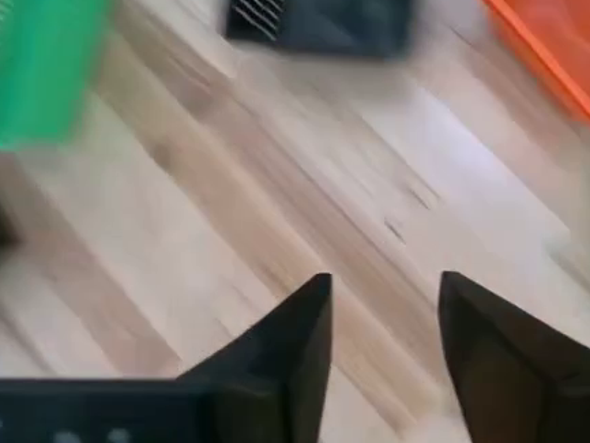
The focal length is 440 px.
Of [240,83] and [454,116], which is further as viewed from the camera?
[240,83]

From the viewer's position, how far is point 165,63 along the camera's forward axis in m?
0.341

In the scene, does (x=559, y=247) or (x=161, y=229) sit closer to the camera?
(x=559, y=247)

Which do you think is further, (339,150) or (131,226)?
(131,226)

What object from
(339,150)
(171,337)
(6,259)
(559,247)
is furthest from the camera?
(6,259)

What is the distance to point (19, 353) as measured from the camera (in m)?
0.383

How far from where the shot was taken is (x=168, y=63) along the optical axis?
0.341m

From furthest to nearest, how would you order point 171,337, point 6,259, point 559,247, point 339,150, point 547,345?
1. point 6,259
2. point 171,337
3. point 339,150
4. point 559,247
5. point 547,345

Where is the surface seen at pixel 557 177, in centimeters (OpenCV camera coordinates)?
(16.3, -2.7, 25.8)

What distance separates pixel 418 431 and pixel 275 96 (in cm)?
24.8

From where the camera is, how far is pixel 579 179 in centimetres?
25.4

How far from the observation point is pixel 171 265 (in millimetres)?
340

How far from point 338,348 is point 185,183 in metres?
0.162

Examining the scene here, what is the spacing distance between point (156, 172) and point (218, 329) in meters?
0.125

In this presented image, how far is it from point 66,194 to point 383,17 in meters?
0.276

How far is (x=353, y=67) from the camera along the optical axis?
29.7cm

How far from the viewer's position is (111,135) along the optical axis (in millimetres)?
356

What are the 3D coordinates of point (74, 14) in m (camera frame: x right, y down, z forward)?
(-0.156, -0.148, 0.330)

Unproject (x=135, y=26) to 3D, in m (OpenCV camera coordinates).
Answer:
(-0.121, -0.149, 0.350)

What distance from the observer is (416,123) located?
0.285 meters

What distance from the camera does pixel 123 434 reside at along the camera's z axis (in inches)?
1.54

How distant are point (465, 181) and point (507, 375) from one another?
228 millimetres

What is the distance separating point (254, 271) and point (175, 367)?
0.313 feet
